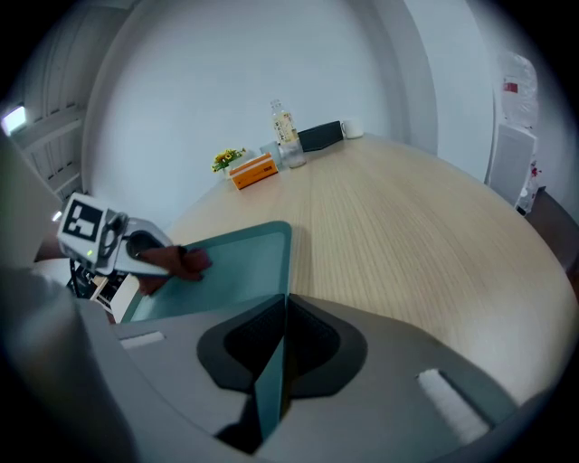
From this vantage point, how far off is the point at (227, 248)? About 19.8 cm
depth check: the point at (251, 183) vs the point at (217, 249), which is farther The point at (251, 183)
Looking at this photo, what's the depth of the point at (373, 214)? About 15.4 cm
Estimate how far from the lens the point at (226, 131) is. About 70.3 cm
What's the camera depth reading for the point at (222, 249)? About 20.1 cm
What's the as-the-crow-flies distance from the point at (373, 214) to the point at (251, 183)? About 40.7 cm
